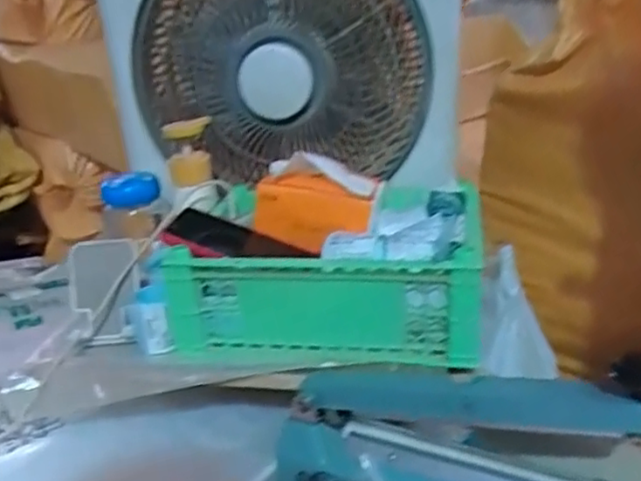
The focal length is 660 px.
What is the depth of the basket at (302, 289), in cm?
66.8
